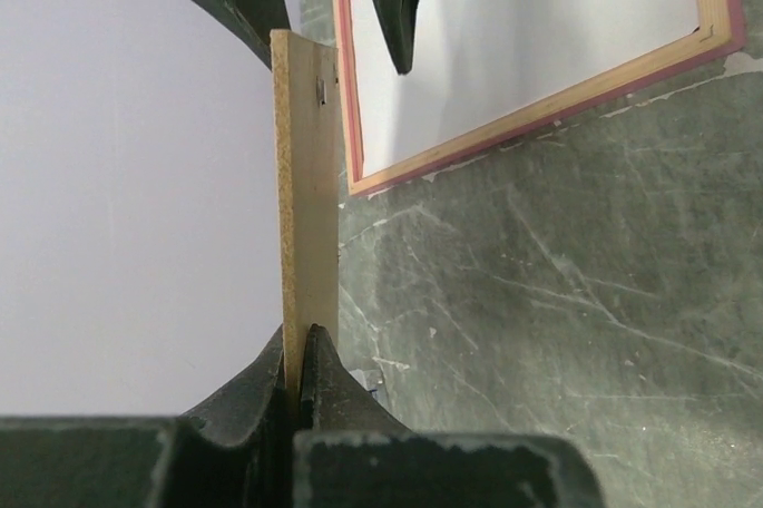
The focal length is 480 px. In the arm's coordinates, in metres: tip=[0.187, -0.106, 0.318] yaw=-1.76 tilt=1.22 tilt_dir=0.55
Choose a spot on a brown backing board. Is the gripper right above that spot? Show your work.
Brown backing board: pixel (715, 39)
Spot straight below the gripper: (752, 273)
Error right in the picture ~ -0.026 m
Error up in the picture ~ 0.145 m
Picture right, in the arm's axes = (cos(yaw), sin(yaw)) = (cos(-1.76), sin(-1.76)) = (-0.188, -0.982)
Picture up, in the arm's axes = (-sin(yaw), cos(yaw)) = (0.982, -0.188)
Move = error right * picture right + error up * picture up = -0.026 * (-0.188, -0.982) + 0.145 * (0.982, -0.188) = (0.147, -0.002) m
Target = tip + move = (0.187, -0.106) + (0.147, -0.002) = (0.334, -0.108) m
Distance to move = sqrt(0.147**2 + (-0.002)**2) = 0.147 m
Lined up (within 0.02 m)? 0.147 >= 0.02, so no
